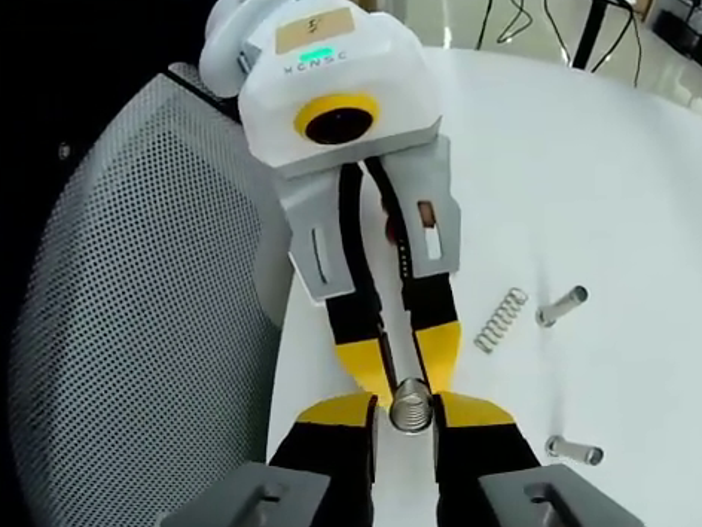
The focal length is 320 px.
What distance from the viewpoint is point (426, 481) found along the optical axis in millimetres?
172

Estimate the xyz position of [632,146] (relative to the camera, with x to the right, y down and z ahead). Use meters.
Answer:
(0.346, -0.149, 0.254)

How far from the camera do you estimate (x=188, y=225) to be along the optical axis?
19.9 centimetres

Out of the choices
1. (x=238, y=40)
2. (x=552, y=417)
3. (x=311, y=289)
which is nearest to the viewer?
(x=238, y=40)

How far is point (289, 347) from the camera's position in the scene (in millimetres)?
232

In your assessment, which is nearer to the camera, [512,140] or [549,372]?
[549,372]

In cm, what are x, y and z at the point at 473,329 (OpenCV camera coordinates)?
(8.8, 4.8, 21.1)

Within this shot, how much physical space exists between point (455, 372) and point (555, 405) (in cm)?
8.1

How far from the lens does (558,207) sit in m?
0.24

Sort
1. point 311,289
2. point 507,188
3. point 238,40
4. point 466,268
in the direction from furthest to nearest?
point 507,188, point 466,268, point 311,289, point 238,40

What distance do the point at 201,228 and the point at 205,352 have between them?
0.09 m

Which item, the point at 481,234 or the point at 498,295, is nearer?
the point at 498,295

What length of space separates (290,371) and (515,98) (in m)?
0.38

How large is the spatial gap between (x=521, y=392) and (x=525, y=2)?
4.047 feet

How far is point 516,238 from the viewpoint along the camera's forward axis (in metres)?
0.23

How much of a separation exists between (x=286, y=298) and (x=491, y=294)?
176 mm

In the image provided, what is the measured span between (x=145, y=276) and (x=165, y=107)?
0.365 ft

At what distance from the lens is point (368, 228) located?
0.861ft

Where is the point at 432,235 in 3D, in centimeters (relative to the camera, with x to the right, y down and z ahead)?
(3.6, -1.2, 13.6)

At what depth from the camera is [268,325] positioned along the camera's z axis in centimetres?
26.3

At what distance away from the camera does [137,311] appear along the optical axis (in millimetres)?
163

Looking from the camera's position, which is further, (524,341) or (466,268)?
(466,268)

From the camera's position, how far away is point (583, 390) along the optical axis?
0.565 feet
